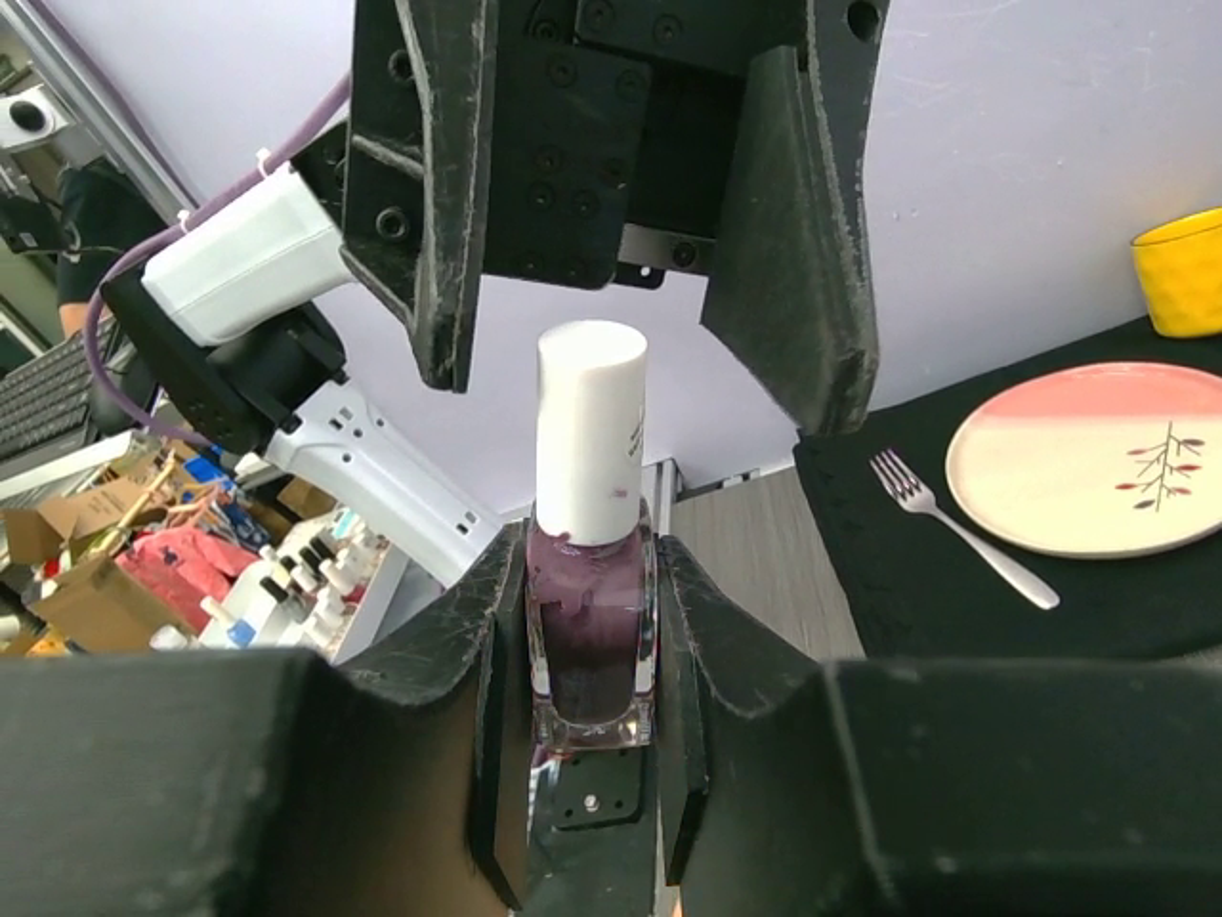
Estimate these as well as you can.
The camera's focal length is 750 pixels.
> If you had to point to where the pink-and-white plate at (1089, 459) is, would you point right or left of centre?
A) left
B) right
B
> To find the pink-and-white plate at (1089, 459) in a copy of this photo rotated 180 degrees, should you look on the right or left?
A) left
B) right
A
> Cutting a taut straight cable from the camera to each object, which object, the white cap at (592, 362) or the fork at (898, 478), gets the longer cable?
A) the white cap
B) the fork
B
